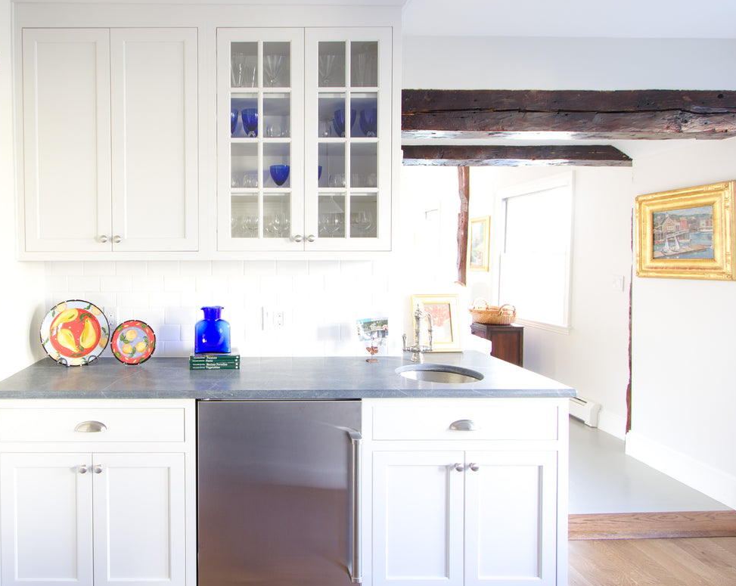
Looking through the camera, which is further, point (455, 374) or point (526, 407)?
point (455, 374)

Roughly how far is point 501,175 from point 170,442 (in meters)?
4.93

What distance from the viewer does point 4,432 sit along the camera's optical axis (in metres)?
1.81

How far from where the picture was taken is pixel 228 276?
2425 millimetres

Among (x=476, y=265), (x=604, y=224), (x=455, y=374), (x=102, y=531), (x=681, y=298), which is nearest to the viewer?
(x=102, y=531)

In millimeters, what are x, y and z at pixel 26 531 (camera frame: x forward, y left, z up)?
(1827, 1239, -863)

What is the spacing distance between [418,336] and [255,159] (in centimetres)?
109

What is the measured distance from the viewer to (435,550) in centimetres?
188

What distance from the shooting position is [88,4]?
2.07 m

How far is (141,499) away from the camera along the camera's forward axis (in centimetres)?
184

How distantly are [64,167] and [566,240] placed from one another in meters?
4.07

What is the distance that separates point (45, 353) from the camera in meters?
2.35

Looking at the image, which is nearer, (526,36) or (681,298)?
(526,36)

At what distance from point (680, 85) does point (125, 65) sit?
9.04 feet

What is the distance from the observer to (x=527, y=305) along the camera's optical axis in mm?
5461

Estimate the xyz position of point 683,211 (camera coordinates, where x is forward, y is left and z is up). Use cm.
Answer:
(328, -203, 53)

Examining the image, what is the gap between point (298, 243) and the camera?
2.14 metres

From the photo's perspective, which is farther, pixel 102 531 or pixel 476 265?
pixel 476 265

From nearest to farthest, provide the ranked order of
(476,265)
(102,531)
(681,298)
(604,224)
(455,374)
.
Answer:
(102,531) → (455,374) → (681,298) → (604,224) → (476,265)

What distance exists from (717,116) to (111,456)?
3.27 m

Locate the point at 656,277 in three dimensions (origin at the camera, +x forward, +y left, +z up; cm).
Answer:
(351, -199, 11)

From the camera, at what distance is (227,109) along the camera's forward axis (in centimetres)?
211

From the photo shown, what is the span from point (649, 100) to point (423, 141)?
5.60 ft
